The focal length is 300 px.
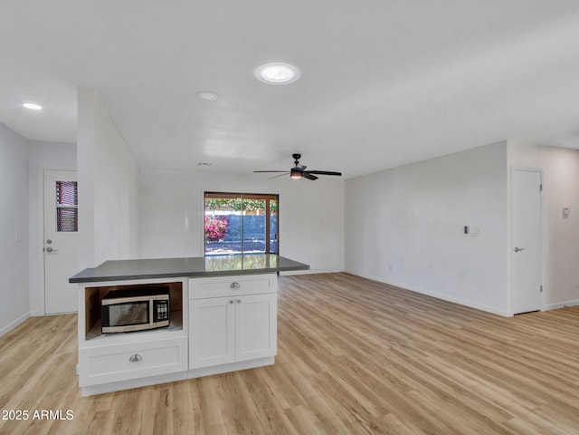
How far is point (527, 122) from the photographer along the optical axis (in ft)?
11.2

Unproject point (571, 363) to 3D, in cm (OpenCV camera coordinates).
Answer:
(258, 134, 274)

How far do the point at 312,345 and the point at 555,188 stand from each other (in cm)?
451

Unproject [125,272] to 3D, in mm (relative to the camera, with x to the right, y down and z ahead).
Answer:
(-1270, 423, 2318)

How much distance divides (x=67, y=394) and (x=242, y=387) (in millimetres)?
1297

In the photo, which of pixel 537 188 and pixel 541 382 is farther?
pixel 537 188

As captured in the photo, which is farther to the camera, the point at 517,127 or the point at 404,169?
the point at 404,169

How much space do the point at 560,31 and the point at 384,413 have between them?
8.55 ft

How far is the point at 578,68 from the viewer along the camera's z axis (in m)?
2.19

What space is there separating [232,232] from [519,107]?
566 centimetres

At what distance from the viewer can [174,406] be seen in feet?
6.84

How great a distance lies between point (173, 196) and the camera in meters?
6.57

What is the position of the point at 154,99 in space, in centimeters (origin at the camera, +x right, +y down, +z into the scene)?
(-123, -108, 273)

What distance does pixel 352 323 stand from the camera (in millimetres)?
3869

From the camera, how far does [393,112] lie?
10.1 feet

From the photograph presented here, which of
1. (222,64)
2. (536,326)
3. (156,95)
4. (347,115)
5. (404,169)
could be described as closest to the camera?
(222,64)

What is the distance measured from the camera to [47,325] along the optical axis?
377 centimetres

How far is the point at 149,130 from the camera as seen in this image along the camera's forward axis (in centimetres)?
366

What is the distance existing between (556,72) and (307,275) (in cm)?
598

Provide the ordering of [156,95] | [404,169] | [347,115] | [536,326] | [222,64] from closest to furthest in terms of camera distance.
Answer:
[222,64] → [156,95] → [347,115] → [536,326] → [404,169]

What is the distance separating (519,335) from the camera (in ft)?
11.2

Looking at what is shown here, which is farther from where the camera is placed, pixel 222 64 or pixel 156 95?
pixel 156 95

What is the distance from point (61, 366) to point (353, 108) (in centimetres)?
361
